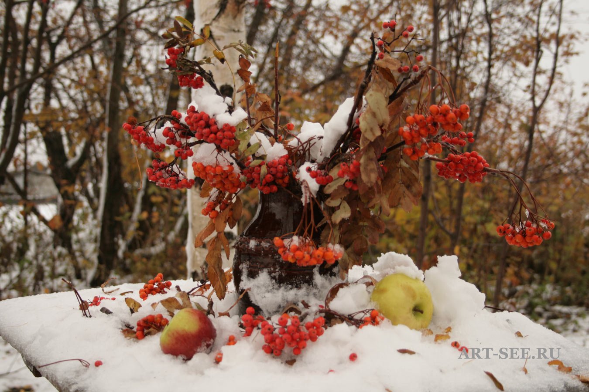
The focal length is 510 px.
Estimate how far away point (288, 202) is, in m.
0.67
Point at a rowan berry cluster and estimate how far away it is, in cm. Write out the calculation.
Position in the image: (284, 332)
Edges: (245, 327), (323, 334)
Size in pixels = √((323 - 245)² + (334 - 327)²) = 78 px
Physical size ≈ 8.6 cm
Depth = focal length · physical size / size in pixels = 510 · 8.6 / 78 = 56.2 cm
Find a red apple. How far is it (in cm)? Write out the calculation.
Position in the image: (188, 334)
Edges: (160, 346), (210, 322)
Size in pixels = √((210 - 160)² + (346 - 322)²) = 55 px
Physical size ≈ 6.5 cm
Depth = focal length · physical size / size in pixels = 510 · 6.5 / 55 = 60.3 cm
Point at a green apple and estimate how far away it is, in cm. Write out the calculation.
Position in the image: (404, 301)
Edges: (376, 283), (431, 318)
Size in pixels = √((431 - 376)² + (318 - 283)²) = 65 px
Physical size ≈ 8.1 cm
Depth = focal length · physical size / size in pixels = 510 · 8.1 / 65 = 63.6 cm
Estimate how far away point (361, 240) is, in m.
0.66
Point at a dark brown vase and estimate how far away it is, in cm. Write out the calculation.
Position in the image: (264, 248)
Edges: (257, 309), (285, 189)
Size in pixels = √((285 - 257)² + (309 - 189)²) = 123 px
Physical size ≈ 16.3 cm
Depth = focal length · physical size / size in pixels = 510 · 16.3 / 123 = 67.6 cm
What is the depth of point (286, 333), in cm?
54.9
